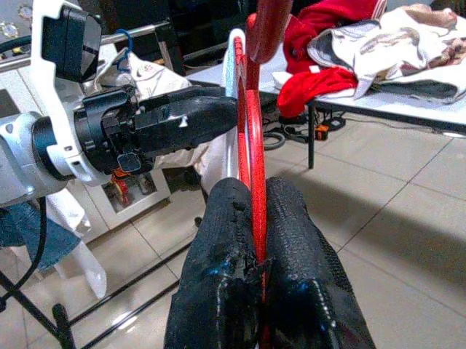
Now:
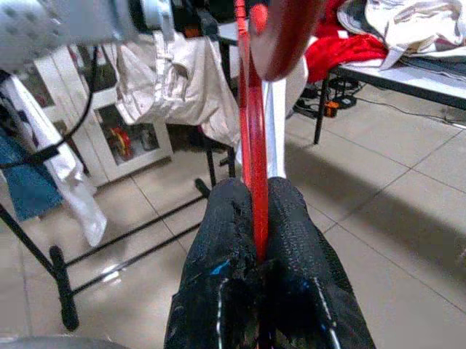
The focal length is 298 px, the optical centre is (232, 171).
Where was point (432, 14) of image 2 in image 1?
[394, 43]
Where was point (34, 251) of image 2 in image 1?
[35, 314]
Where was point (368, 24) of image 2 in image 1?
[336, 57]
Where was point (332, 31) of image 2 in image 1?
[304, 67]
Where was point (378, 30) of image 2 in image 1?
[347, 61]
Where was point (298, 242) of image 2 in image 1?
on the gripper
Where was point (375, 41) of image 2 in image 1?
[345, 73]
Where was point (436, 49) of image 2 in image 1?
[403, 75]
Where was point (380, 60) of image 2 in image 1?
[352, 90]
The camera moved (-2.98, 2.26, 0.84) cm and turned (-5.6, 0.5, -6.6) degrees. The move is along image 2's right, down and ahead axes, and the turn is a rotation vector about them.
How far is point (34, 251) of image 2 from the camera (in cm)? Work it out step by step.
Same point in image 1: (35, 314)
Lens distortion: small
Without the rotation = (35, 314) rotated by (5.6, -0.5, 6.6) degrees = (26, 258)
Shift in x = 26 - 34 = -8 px, too small to triangulate
Estimated depth: about 89.9 cm
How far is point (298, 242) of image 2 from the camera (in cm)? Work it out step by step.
Same point in image 1: it moves with the camera, so can't triangulate
Estimated depth: about 6.2 cm
